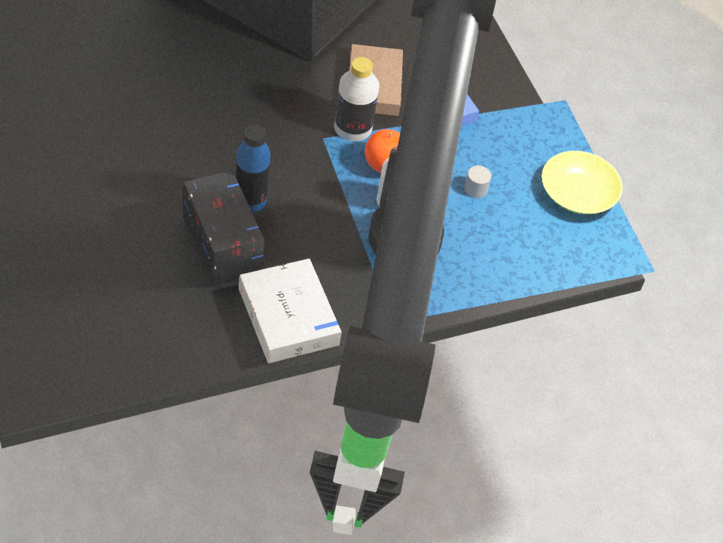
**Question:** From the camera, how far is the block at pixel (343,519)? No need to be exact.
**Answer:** 1.6 m

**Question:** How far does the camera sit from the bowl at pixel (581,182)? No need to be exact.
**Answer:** 2.1 m

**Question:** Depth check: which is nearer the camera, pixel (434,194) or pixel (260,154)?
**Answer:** pixel (434,194)

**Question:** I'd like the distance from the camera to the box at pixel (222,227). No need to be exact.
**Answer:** 1.9 m

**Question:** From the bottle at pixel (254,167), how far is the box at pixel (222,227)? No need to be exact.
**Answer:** 0.1 m

